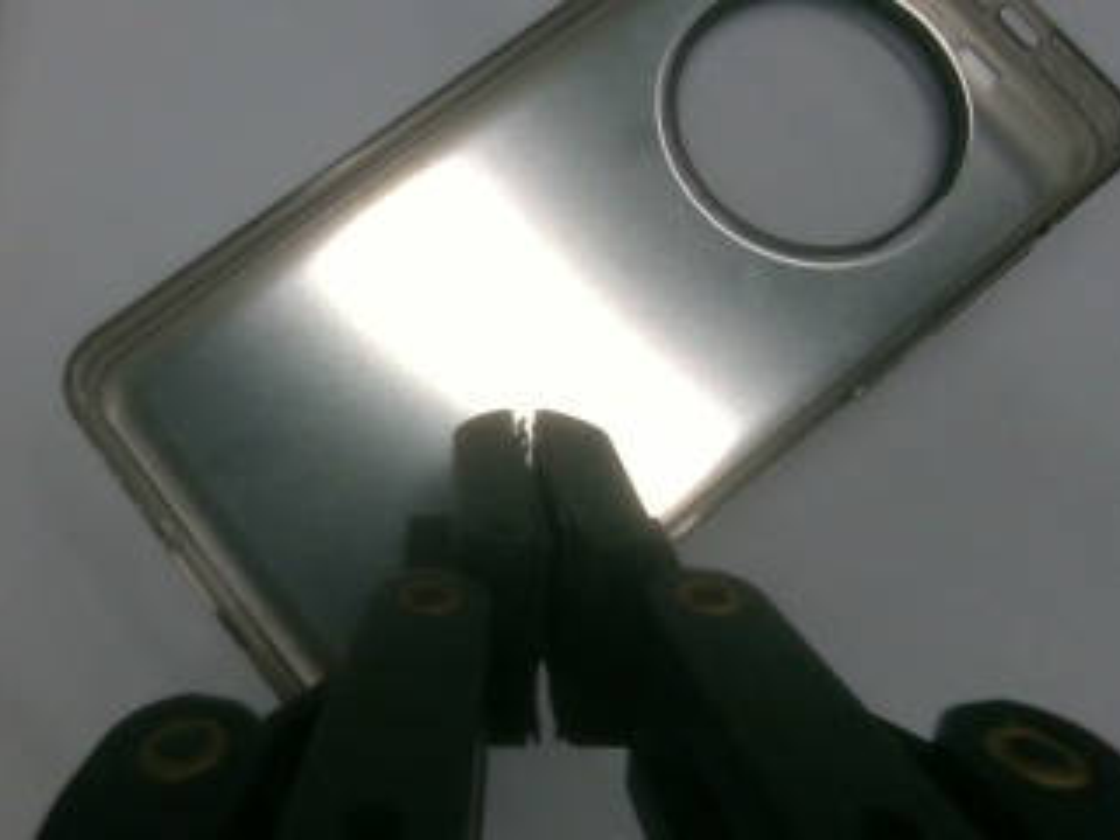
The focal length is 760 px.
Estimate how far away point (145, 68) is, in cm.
13.4
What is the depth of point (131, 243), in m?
0.128
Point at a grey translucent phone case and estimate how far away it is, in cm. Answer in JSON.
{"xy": [512, 264], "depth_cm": 13.2}
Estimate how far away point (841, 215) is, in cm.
13.7
